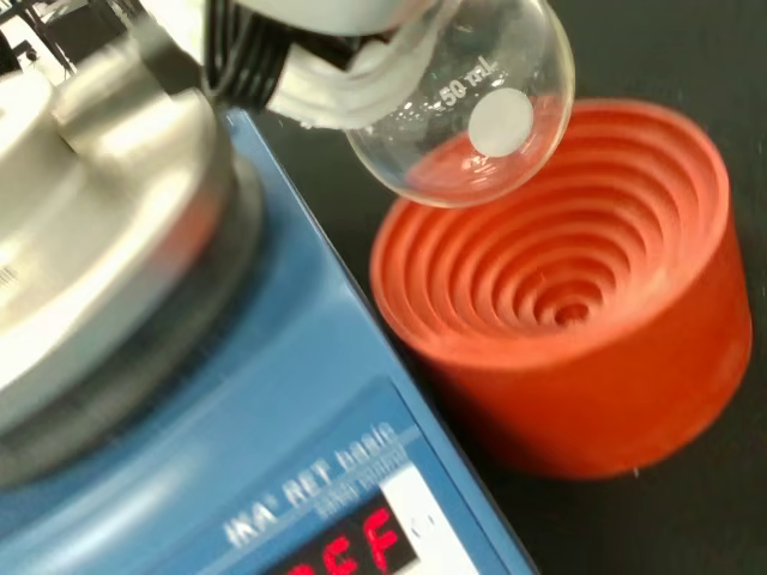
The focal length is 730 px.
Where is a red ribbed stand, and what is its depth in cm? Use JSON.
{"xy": [573, 308], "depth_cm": 21.7}
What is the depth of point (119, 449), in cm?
18.2
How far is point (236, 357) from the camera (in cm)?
18.5
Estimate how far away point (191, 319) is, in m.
0.190
